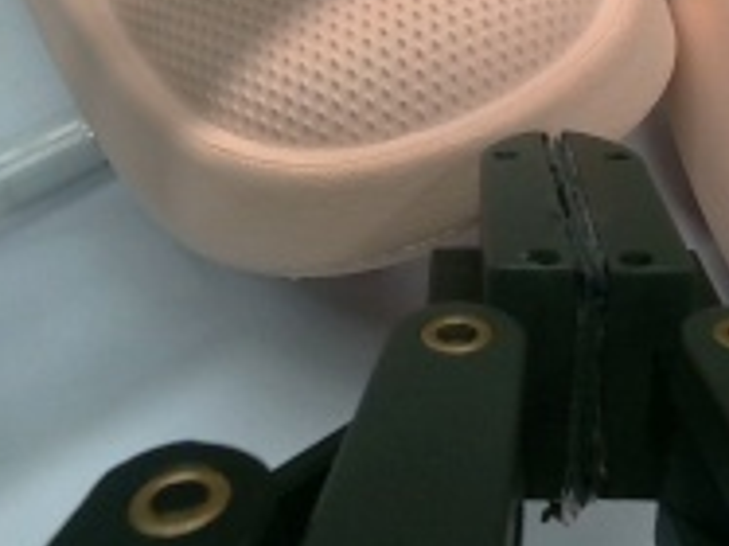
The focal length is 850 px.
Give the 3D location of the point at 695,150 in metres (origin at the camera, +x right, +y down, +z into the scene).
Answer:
(0.049, -0.018, 0.119)

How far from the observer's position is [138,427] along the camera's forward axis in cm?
13.7

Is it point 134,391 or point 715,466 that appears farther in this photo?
point 134,391

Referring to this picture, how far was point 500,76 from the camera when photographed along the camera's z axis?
109 millimetres

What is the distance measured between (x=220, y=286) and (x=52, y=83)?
2.25 inches

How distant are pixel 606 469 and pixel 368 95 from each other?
0.182ft

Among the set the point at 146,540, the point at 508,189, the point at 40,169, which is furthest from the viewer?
the point at 40,169

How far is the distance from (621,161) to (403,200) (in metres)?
0.027

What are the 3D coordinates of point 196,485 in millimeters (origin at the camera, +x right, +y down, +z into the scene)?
(-12, 15, 65)

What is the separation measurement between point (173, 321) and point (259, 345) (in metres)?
0.015

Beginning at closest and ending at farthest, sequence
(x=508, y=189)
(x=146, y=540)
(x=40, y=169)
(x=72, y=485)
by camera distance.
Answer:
(x=146, y=540) → (x=508, y=189) → (x=72, y=485) → (x=40, y=169)

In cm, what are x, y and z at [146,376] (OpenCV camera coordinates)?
(-3.3, 1.6, 14.0)

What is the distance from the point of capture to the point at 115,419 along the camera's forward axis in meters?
0.138

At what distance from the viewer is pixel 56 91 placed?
0.552 feet

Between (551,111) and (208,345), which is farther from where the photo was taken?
(208,345)

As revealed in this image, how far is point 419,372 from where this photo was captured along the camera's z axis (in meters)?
0.071

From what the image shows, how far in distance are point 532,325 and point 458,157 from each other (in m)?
0.031

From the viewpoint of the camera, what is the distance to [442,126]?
0.106 m

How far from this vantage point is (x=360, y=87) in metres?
0.110

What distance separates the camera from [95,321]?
0.479 feet

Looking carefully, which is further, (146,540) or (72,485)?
(72,485)

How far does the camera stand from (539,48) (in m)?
0.111

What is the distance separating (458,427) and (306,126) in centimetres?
5.6
